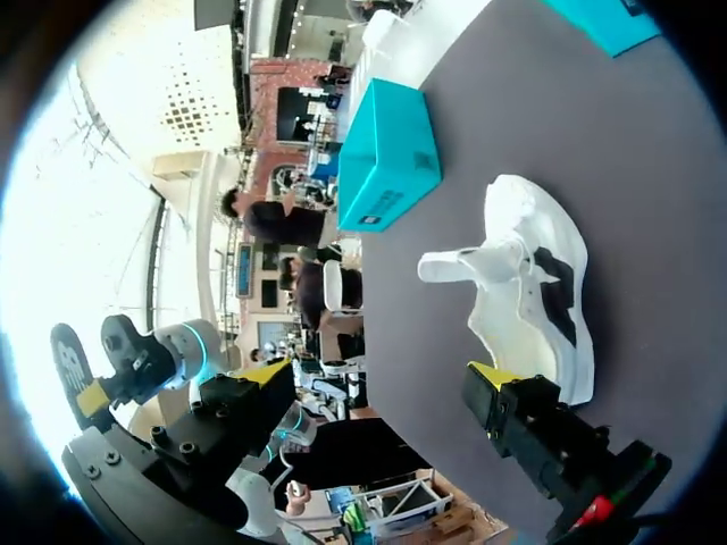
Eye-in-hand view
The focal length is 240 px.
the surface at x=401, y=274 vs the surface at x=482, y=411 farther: surface at x=401, y=274
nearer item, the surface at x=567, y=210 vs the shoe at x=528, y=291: shoe at x=528, y=291
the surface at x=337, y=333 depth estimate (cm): 245.8
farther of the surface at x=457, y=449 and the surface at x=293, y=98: surface at x=293, y=98
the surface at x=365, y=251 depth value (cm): 93.4
